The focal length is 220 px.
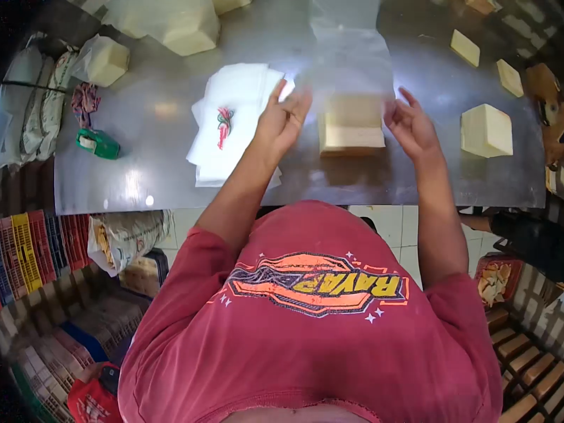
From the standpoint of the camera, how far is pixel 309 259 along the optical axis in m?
0.251

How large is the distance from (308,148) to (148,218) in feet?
3.698

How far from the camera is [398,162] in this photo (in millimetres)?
469

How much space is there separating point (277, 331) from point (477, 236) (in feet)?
5.809

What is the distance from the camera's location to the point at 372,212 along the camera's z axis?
123.6 cm

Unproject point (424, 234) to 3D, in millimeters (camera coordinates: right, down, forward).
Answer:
(239, 37, 307)

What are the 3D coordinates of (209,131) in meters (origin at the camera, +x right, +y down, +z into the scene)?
(-0.184, -0.200, 0.496)

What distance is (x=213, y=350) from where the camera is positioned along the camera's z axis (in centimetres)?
14.1

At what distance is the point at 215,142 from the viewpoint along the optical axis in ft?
1.633

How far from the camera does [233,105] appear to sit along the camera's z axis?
1.585 feet

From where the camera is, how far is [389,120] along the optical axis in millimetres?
340

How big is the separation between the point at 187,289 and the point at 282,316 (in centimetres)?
12.1

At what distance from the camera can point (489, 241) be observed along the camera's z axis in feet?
3.538

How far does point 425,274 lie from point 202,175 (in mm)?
524

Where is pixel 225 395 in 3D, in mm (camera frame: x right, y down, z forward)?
(-45, 131, 110)

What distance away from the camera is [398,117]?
335 mm
